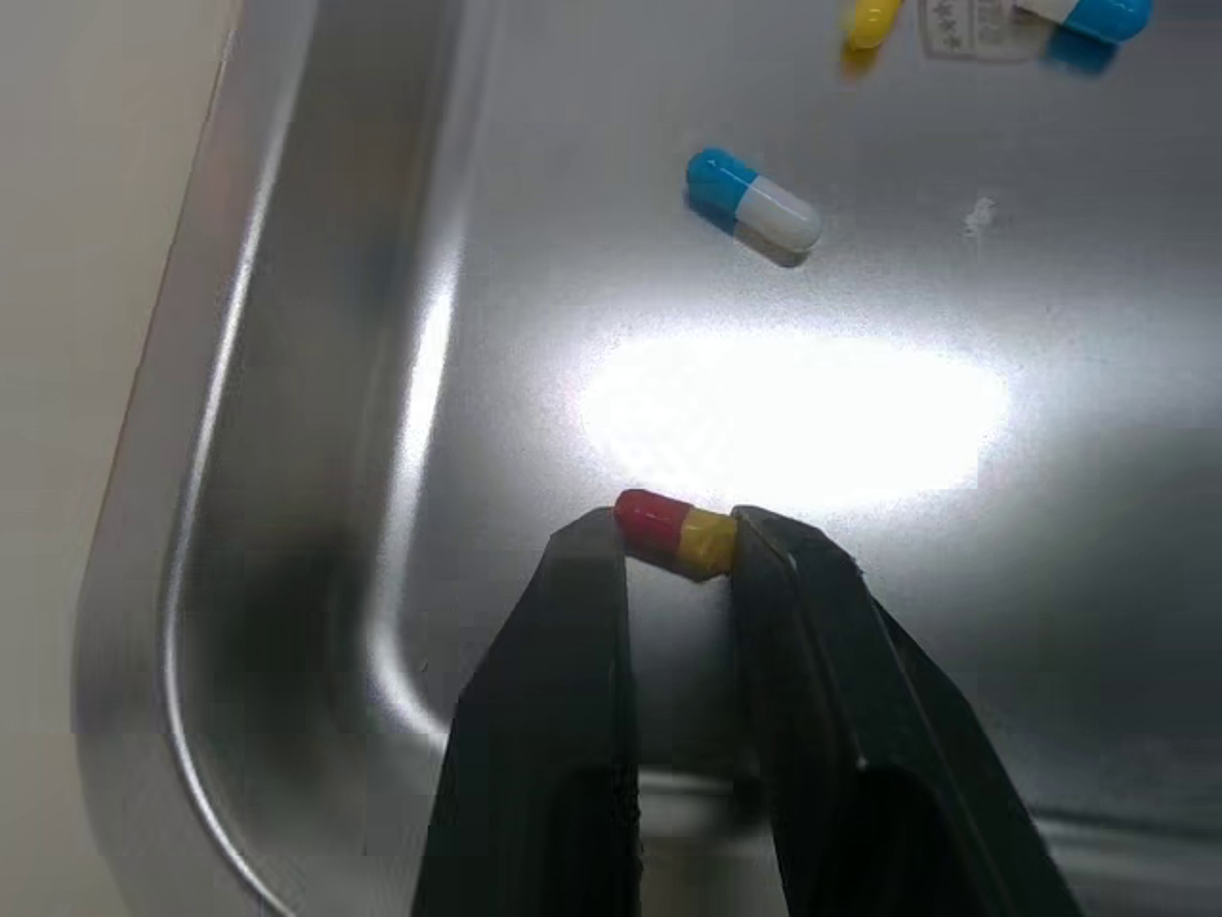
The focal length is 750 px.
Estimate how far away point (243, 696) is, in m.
0.082
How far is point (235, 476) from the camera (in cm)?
8.4
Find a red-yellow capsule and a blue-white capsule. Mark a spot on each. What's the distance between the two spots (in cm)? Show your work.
Red-yellow capsule: at (663, 526), depth ≈ 9.5 cm
Blue-white capsule: at (722, 186), depth ≈ 10.9 cm
Offset across the image ≈ 4.9 cm
Depth offset = 10.9 − 9.5 = 1.4 cm
Distance = √(offset across the image² + depth offset²) = √(4.9² + 1.4²) = 5.1 cm
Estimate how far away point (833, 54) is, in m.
0.121
